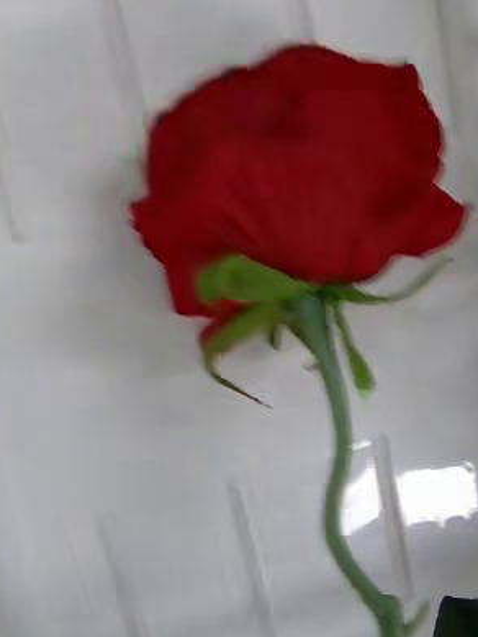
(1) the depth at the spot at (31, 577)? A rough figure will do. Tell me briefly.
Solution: The camera is 9 inches from the spot at (31, 577).
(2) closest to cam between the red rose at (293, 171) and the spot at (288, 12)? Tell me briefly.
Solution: The red rose at (293, 171).
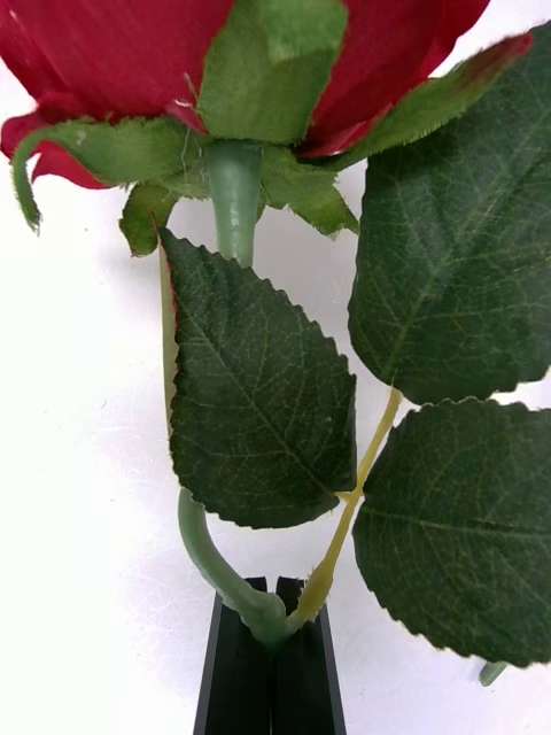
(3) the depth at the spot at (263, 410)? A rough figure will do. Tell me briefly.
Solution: The camera is 3 inches from the spot at (263, 410).
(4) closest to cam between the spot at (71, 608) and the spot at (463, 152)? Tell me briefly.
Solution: The spot at (463, 152).
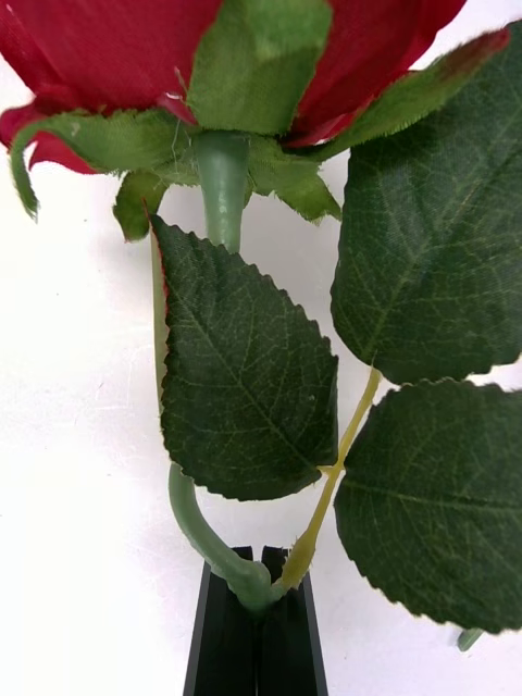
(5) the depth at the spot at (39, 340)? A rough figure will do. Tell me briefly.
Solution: The camera is 6 inches from the spot at (39, 340).
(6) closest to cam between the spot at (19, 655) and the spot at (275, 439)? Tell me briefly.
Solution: The spot at (275, 439).
